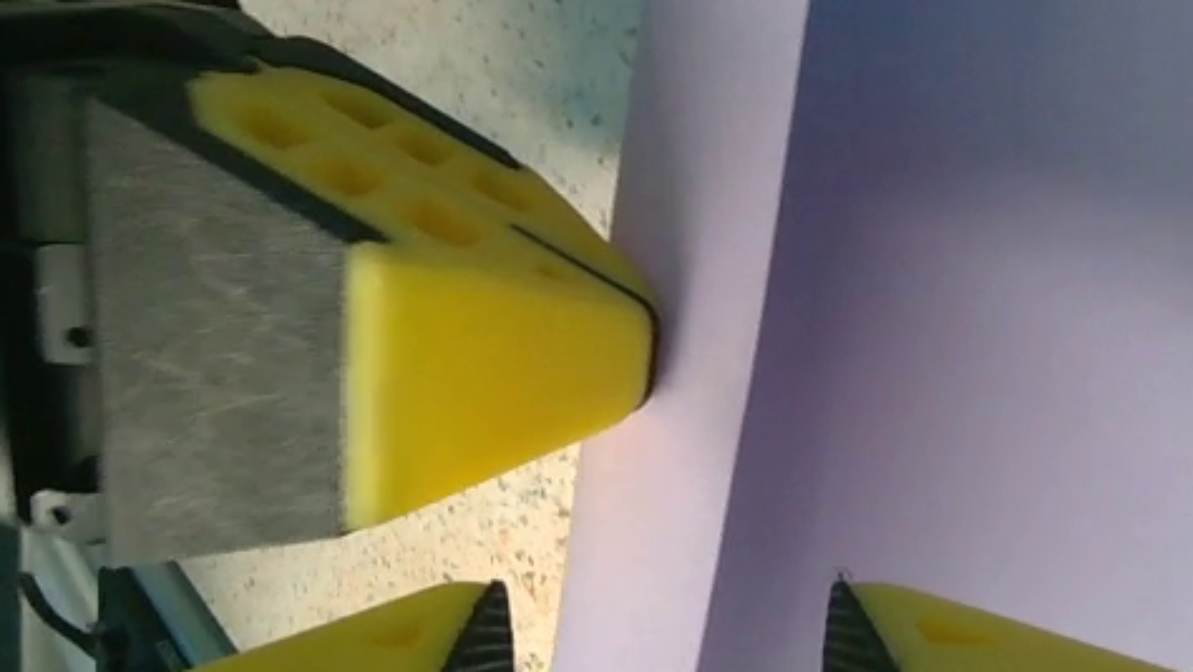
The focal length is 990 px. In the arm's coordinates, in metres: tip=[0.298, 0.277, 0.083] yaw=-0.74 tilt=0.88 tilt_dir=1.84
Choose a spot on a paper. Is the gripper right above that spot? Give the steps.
Paper: at (1106, 353)
Where the gripper would land: (1032, 482)
Error right in the image: about 0.010 m
Error up in the image: about 0.020 m
Image right, in the arm's axes = (cos(yaw), sin(yaw)) = (cos(-0.74), sin(-0.74)) = (0.738, -0.674)
Image up, in the arm's axes = (-sin(yaw), cos(yaw)) = (0.674, 0.738)
Move = error right * image right + error up * image up = 0.010 * (0.738, -0.674) + 0.020 * (0.674, 0.738) = (0.021, 0.008) m
Target = tip + move = (0.298, 0.277) + (0.021, 0.008) = (0.319, 0.285) m
Distance to move = sqrt(0.021^2 + 0.008^2) = 0.022 m
Lined up (within 0.02 m)? 0.022 >= 0.02, so no
